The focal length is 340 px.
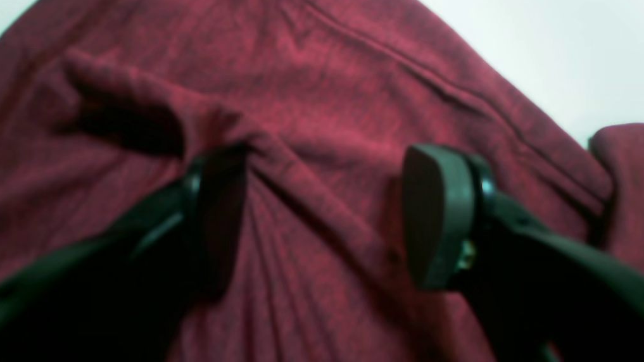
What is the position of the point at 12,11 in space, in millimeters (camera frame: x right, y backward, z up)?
(-109, -122, 60)

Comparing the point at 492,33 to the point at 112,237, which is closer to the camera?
the point at 112,237

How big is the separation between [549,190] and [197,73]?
148 mm

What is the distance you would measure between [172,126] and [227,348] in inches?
2.91

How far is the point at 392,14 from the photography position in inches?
5.64

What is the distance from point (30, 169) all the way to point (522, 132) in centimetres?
17.7

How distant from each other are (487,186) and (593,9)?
0.466 ft

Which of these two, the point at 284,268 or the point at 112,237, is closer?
the point at 112,237

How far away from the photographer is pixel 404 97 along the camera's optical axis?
5.45 inches

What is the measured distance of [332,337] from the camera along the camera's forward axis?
0.381 ft

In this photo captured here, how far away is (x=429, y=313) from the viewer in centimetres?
12.1

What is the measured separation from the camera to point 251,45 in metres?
0.136

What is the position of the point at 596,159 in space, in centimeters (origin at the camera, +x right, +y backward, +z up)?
(11.7, -14.4, 0.9)

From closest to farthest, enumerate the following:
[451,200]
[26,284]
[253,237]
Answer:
1. [26,284]
2. [451,200]
3. [253,237]

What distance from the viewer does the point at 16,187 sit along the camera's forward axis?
108mm

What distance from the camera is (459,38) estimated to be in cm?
14.2

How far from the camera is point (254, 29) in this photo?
138 millimetres

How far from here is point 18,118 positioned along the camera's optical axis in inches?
4.63

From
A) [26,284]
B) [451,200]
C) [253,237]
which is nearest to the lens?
[26,284]

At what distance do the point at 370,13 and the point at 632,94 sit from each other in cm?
12.5

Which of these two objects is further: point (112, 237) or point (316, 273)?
point (316, 273)

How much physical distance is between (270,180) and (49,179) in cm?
6.9

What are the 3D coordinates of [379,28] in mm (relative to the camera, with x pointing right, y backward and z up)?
(24, -142, 62)
